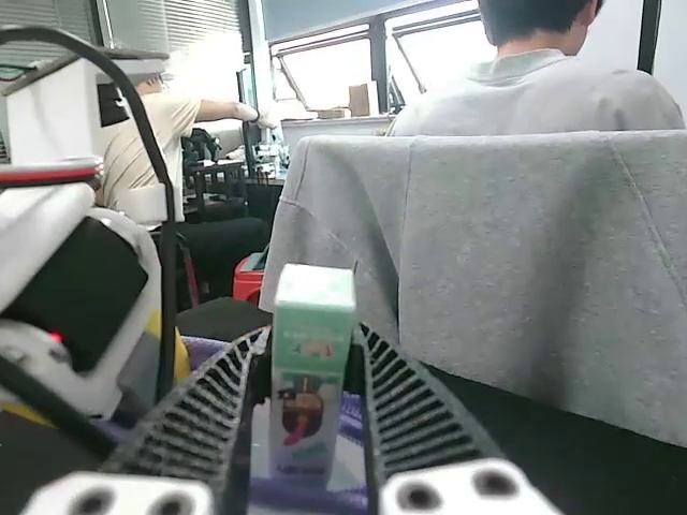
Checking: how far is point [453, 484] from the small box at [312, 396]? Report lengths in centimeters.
5.2
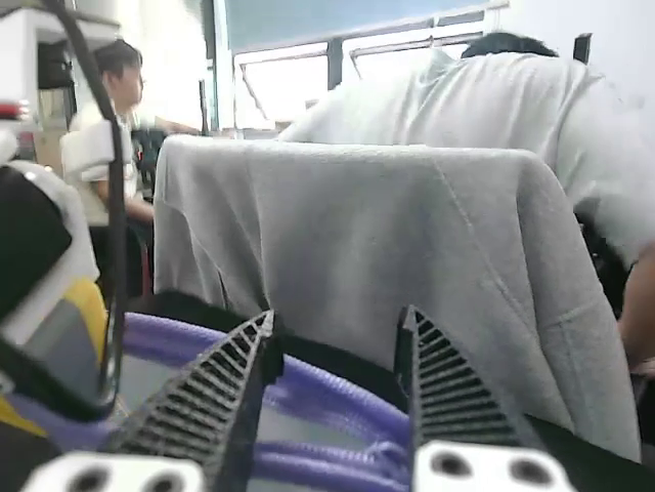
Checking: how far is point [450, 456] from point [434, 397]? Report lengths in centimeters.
1.6
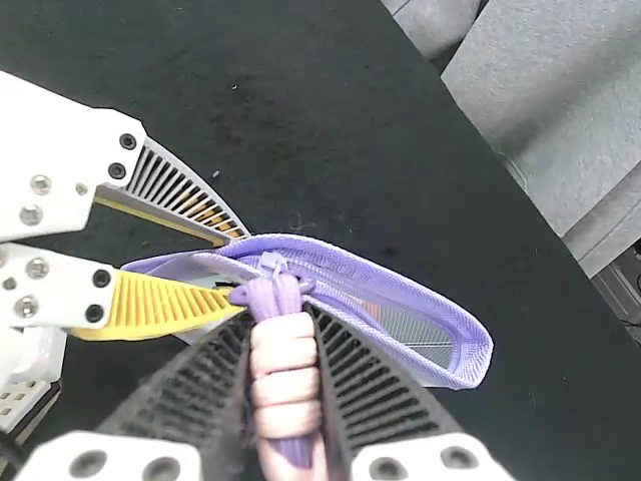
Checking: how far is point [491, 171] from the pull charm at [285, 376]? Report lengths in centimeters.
37.9
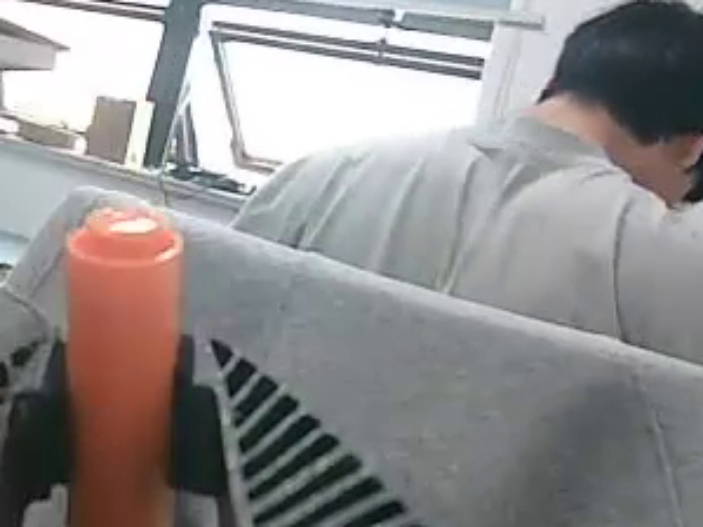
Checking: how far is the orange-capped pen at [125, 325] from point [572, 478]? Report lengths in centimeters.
45.0
